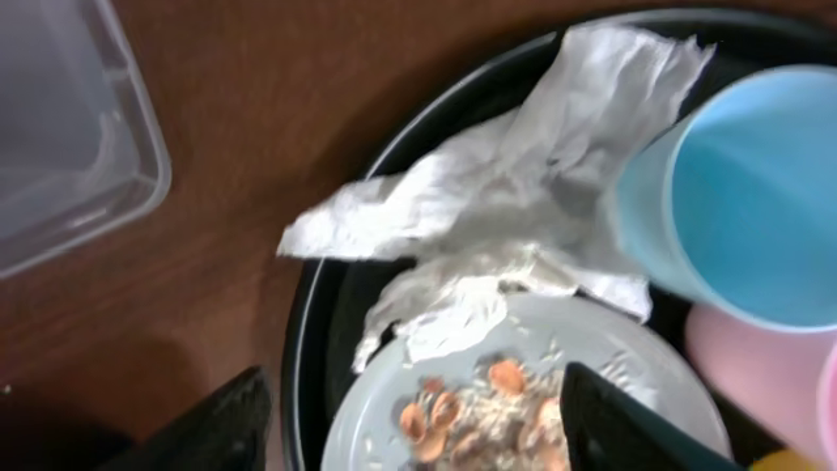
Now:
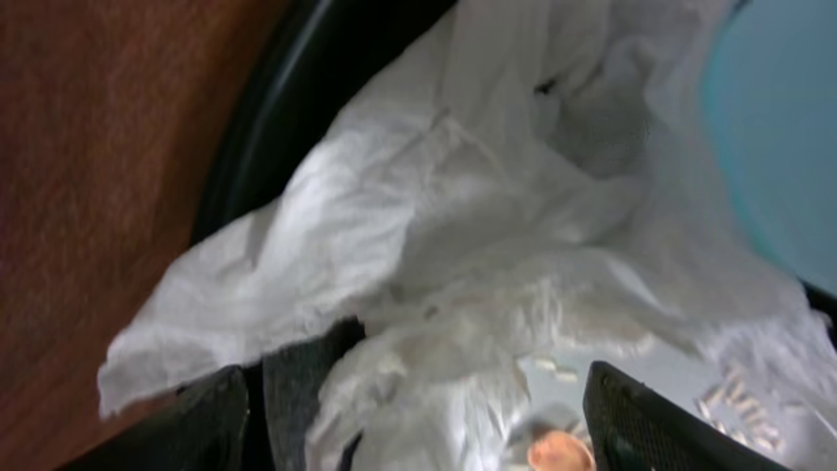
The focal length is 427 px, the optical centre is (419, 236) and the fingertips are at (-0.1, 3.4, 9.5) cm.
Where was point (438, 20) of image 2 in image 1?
[509, 108]
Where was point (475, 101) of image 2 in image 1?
[515, 157]
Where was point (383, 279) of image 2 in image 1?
[439, 235]
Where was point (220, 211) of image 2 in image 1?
[368, 169]
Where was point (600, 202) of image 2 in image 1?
[567, 227]
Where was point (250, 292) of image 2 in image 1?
[375, 216]
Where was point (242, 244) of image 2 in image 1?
[376, 189]
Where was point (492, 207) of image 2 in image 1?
[509, 213]
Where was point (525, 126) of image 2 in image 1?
[536, 177]
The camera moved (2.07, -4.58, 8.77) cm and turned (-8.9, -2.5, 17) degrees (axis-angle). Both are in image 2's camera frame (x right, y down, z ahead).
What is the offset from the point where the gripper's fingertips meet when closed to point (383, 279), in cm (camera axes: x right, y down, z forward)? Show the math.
Same point in image 1: (439, 235)
Lens distortion: small
With the camera's turn undone = (439, 235) rotated by (8.9, 2.5, -17) degrees = (447, 160)
Parallax in y = 160 - 279 = -119 px
Pixels from centre = 160 - 236 = -76 px
Depth = (focal length * move down - pixels from centre * move ahead) / parallax = (427 * (-4.58) - (-76) * 8.77) / (-119) = (-1955.66 - (-666.52)) / (-119) = -1289.14 / (-119) = 10.8 cm
Right of the camera = (x - centre x) * depth / focal length = (383 - 419) * 10.8 / 427 = -0.9 cm
Down from the camera = (y - centre y) * depth / focal length = (279 - 236) * 10.8 / 427 = 1.1 cm
From the fingertips = (right, down, depth) - fingertips = (-0.9, 1.1, 10.8) - (-0.1, 3.4, 9.5) = (-0.8, -2.3, 1.3) cm
Would closing now pinch that exact spot? no
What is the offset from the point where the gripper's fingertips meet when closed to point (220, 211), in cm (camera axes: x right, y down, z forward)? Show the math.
Same point in image 1: (368, 169)
Lens distortion: small
With the camera's turn undone = (368, 169) rotated by (8.9, 2.5, -17) degrees = (357, 116)
Parallax in x = 357 - 220 = 137 px
Pixels from centre = 357 - 419 = -62 px
Depth = (focal length * move right - pixels from centre * move ahead) / parallax = (427 * 2.07 - (-62) * 8.77) / 137 = (883.89 - (-543.74)) / 137 = 1427.63 / 137 = 10.4 cm
Right of the camera = (x - centre x) * depth / focal length = (220 - 419) * 10.4 / 427 = -4.8 cm
Down from the camera = (y - centre y) * depth / focal length = (211 - 236) * 10.4 / 427 = -0.6 cm
From the fingertips = (right, down, depth) - fingertips = (-4.8, -0.6, 10.4) - (-0.1, 3.4, 9.5) = (-4.7, -4.0, 0.9) cm
Would closing now pinch that exact spot? no
